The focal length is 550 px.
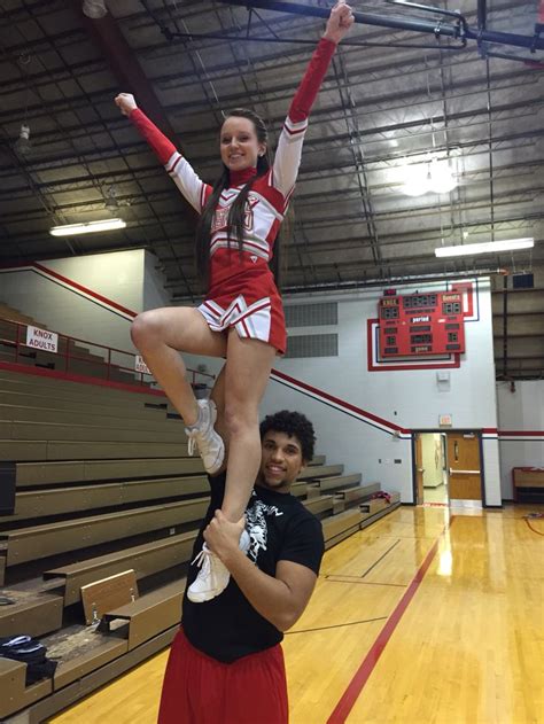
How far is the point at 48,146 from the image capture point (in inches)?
391

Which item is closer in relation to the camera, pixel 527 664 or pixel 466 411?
pixel 527 664

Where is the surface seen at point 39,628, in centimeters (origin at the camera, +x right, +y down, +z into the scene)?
(-132, 152, 312)

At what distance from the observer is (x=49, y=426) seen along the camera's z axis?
528 cm

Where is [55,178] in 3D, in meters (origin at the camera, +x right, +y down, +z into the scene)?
(-4.17, -3.54, 10.56)

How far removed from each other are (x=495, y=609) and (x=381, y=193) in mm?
7913

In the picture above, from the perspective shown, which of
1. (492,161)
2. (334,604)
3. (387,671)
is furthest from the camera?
(492,161)

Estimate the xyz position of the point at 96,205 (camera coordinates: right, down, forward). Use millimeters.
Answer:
(-3551, -3167, 11109)

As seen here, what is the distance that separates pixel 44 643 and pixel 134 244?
1000 centimetres

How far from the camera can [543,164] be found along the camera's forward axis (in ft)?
30.8

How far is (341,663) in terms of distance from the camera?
3.47 metres

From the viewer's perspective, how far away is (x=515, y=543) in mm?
7777

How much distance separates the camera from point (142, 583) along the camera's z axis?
4340mm

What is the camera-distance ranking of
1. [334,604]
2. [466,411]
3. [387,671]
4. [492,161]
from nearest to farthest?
[387,671]
[334,604]
[492,161]
[466,411]

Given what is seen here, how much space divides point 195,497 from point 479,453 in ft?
23.6

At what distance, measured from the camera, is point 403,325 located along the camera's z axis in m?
12.1

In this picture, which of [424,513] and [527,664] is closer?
[527,664]

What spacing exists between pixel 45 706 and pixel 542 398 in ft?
41.1

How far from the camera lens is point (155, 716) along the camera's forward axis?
274 centimetres

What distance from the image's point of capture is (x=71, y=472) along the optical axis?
483 centimetres

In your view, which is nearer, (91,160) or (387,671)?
(387,671)

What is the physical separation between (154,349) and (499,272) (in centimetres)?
1128

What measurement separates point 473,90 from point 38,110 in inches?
279
